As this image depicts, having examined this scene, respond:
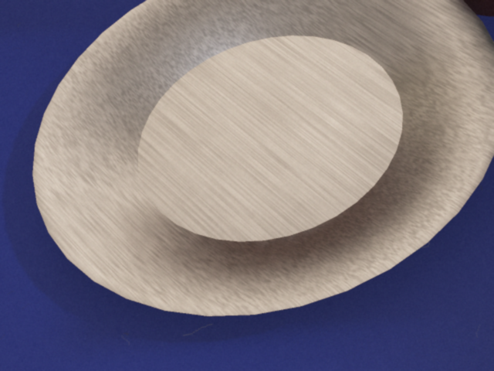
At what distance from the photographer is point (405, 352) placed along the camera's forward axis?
484 millimetres

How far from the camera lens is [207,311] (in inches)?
19.61

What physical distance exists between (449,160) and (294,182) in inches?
2.79

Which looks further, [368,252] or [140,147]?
[140,147]

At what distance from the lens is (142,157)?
581 mm

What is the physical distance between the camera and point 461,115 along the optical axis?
538mm

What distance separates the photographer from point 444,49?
1.859 feet

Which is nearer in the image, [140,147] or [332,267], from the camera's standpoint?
[332,267]

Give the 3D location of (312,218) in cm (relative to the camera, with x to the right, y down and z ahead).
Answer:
(2.8, 1.4, 53.3)

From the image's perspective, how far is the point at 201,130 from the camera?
583 mm

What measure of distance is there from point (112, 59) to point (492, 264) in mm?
225

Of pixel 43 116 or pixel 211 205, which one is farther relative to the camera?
pixel 43 116

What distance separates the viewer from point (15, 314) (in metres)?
0.544

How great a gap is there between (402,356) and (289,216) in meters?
0.087

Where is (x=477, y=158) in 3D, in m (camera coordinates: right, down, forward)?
(0.097, -0.012, 0.516)

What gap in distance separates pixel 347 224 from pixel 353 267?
1.17 inches

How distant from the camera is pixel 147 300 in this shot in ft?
1.670
